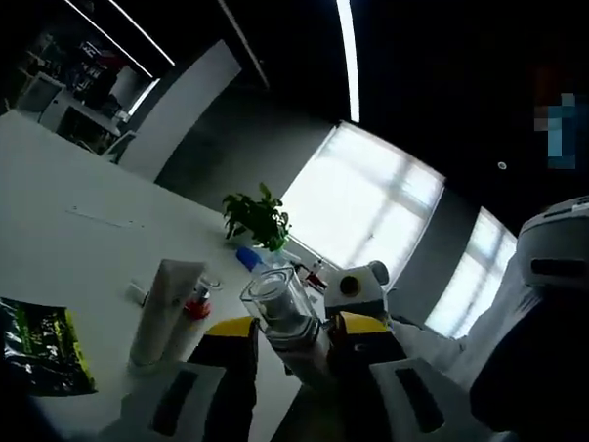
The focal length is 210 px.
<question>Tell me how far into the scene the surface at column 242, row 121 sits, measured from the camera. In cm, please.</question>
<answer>About 315.4cm.</answer>
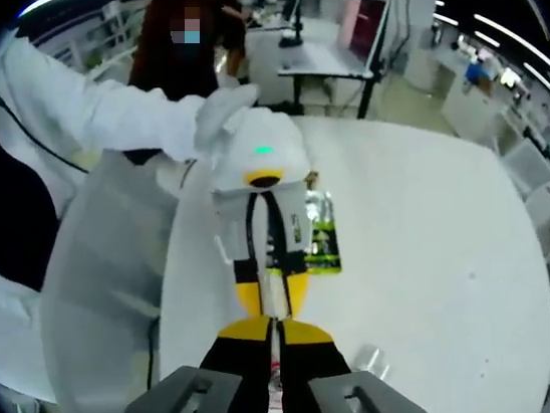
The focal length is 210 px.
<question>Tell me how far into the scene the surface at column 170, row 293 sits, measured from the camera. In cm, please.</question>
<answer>About 29.5cm.</answer>
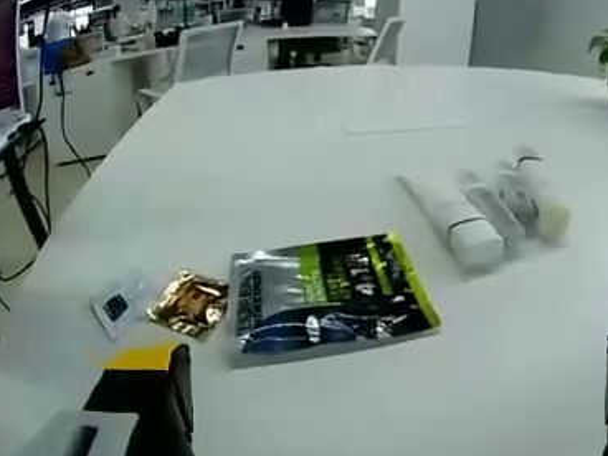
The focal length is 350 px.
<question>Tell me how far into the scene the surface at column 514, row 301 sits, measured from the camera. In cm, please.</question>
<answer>About 24.9cm.</answer>
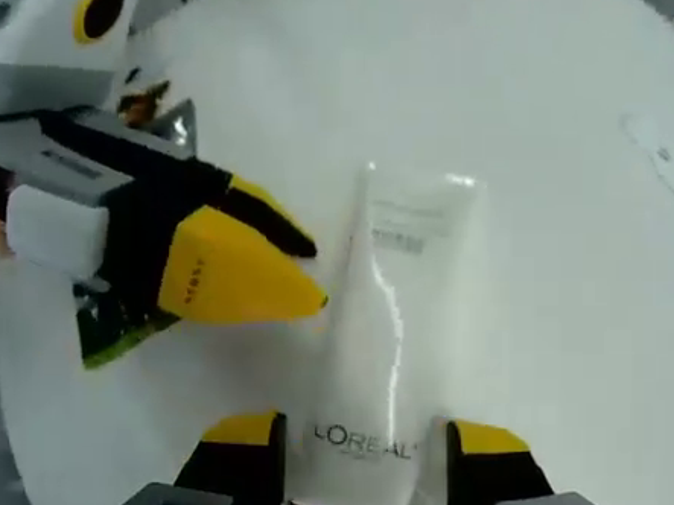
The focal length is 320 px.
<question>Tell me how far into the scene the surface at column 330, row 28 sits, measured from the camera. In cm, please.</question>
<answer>About 21.9cm.</answer>
